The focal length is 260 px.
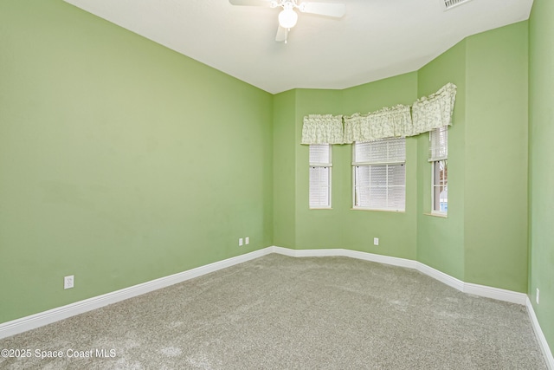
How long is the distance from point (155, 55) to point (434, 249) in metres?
4.36

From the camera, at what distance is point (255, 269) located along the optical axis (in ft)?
12.8

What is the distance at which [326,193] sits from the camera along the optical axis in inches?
189

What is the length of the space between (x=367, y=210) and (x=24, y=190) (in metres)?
4.30

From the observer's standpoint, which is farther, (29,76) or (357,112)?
(357,112)

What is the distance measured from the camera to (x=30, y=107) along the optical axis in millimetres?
2256

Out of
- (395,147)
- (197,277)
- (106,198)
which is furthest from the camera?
(395,147)

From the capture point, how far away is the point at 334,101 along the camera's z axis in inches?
184

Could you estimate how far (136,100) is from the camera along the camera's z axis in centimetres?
299

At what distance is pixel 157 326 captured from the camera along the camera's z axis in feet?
7.64

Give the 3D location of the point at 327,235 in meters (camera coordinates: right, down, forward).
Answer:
(0.90, 0.89, 4.71)

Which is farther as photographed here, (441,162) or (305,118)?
(305,118)

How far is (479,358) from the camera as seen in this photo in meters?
1.90

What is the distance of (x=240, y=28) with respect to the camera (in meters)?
2.84

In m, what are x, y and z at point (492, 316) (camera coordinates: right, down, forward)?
(2.04, 1.25, 2.50)

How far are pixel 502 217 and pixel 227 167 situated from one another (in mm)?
3505

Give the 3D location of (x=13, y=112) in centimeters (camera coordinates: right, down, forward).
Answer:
(-216, -60, 217)

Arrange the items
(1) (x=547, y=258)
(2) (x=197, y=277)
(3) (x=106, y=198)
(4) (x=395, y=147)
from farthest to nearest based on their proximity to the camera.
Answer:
(4) (x=395, y=147), (2) (x=197, y=277), (3) (x=106, y=198), (1) (x=547, y=258)

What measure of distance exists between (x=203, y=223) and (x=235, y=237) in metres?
0.68

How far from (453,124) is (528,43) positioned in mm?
981

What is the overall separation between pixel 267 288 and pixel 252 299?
13.8 inches

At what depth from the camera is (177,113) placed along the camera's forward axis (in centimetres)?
341
